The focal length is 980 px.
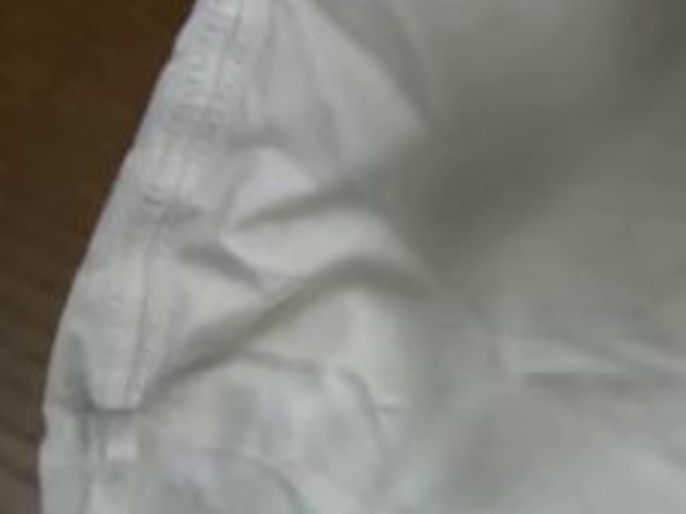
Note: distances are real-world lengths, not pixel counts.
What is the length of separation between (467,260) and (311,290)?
31 mm

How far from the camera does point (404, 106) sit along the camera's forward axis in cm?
18.8

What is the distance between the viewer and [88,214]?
0.20m

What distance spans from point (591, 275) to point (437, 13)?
0.190ft

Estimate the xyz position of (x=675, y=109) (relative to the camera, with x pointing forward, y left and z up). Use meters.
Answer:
(0.185, -0.065, 0.029)

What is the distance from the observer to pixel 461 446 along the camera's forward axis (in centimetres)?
18.9

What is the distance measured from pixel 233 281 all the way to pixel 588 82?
0.08 metres

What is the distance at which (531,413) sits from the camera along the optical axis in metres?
0.19

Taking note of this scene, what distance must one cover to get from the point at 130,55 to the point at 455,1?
0.201 ft

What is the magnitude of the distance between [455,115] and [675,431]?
0.08 metres

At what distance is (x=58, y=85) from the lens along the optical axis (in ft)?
0.64

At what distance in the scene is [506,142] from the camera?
188 millimetres

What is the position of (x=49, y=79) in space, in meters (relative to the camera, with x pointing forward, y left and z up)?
(0.196, 0.053, 0.032)

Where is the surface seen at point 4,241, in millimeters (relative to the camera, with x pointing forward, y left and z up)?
(196, 61, 2)

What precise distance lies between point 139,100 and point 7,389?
60 mm

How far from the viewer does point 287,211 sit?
0.19 m

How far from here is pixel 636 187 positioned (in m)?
0.19

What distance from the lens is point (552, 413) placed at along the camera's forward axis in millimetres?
188
